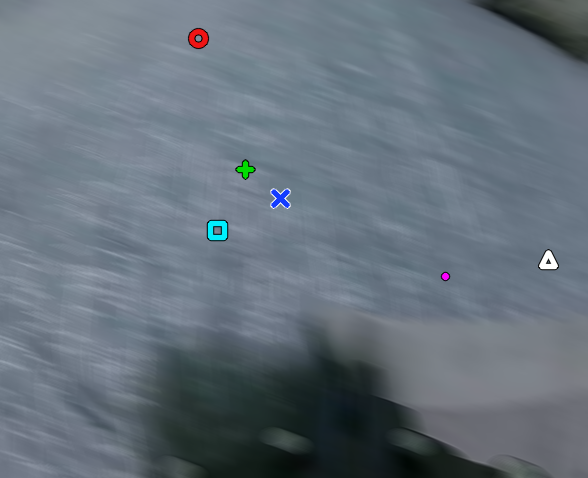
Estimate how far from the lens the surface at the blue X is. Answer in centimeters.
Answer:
I'd say 16.2 cm.
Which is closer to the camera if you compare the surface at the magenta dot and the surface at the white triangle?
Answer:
The surface at the magenta dot is closest.
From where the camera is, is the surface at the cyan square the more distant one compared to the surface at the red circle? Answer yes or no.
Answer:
No.
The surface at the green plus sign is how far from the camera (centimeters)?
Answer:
Approximately 16.6 cm.
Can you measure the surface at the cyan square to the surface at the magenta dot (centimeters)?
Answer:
Close to 11.2 cm.
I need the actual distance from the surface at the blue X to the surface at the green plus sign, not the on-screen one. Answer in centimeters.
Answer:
About 2.4 cm apart.
